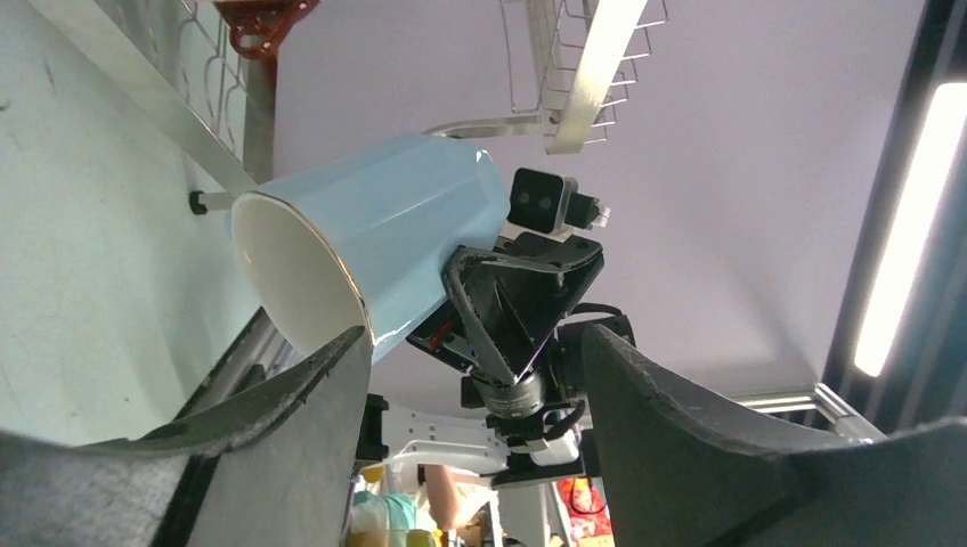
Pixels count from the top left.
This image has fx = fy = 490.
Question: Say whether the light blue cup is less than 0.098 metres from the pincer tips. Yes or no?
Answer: yes

